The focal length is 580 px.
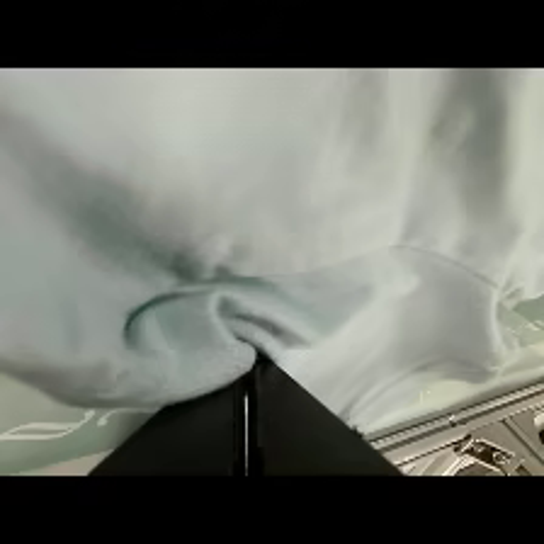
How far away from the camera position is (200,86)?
0.118m

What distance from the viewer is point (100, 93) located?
108mm

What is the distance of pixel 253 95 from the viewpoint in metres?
0.126

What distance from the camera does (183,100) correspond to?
0.118m

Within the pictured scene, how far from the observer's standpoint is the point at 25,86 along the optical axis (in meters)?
0.100
